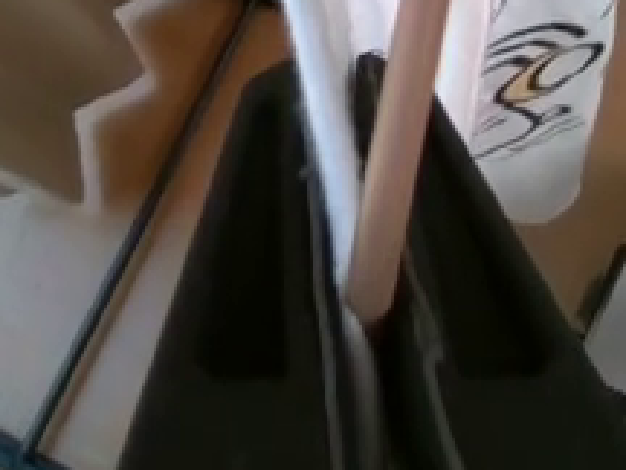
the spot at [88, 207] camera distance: 133 centimetres
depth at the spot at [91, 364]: 130 centimetres
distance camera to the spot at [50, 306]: 132 centimetres
